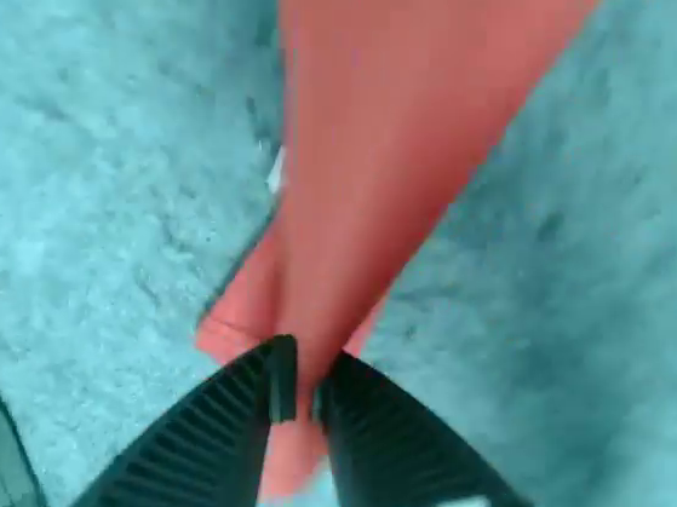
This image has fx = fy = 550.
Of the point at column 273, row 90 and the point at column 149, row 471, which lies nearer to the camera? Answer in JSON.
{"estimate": "point at column 149, row 471"}

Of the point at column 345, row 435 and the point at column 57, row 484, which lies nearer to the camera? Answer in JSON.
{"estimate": "point at column 345, row 435"}

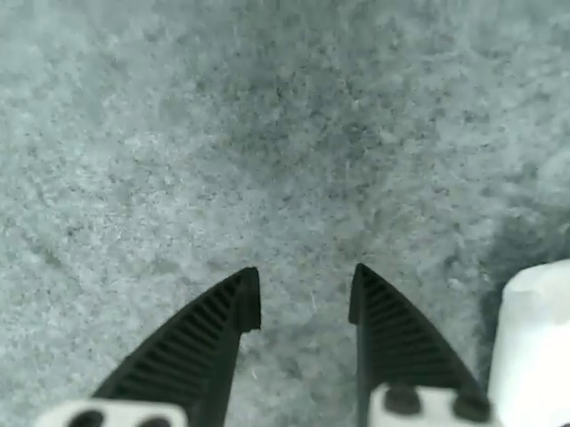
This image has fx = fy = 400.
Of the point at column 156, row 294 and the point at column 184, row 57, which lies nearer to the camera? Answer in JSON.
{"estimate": "point at column 184, row 57"}

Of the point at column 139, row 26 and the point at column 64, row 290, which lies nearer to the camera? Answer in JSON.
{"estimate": "point at column 139, row 26"}

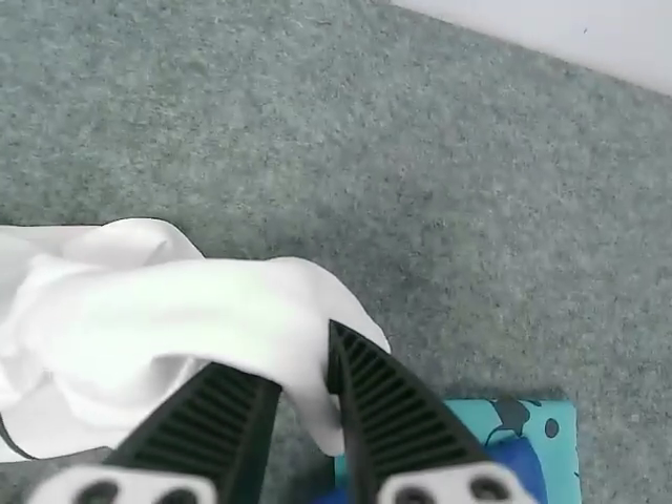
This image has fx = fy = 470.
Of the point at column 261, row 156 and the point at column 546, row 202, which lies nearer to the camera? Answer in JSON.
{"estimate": "point at column 261, row 156"}

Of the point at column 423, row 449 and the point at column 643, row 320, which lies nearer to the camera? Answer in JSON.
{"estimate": "point at column 423, row 449"}

